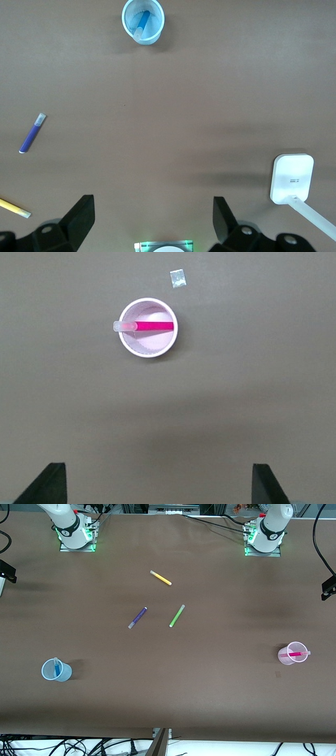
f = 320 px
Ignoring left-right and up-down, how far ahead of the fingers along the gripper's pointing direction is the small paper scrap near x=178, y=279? 41.1 cm.
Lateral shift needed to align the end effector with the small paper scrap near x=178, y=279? 0.6 cm to the right.
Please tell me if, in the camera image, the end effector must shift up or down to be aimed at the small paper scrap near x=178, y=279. Up.
